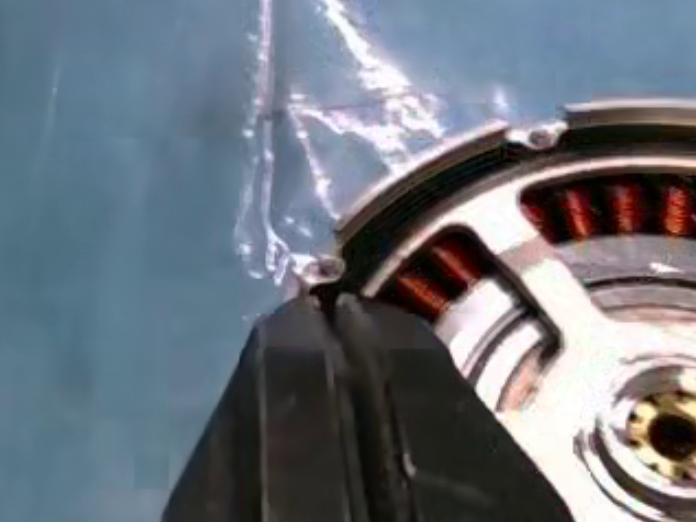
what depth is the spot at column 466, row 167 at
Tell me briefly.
It's about 4.6 in away.

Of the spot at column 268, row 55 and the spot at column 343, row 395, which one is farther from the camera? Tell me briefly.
That's the spot at column 268, row 55.

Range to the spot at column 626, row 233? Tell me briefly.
About 4.4 in.

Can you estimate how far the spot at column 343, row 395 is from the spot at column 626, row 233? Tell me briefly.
Close to 2.0 in.

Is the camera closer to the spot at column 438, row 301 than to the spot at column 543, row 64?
yes

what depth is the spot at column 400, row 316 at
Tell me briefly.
3.9 in, roughly.

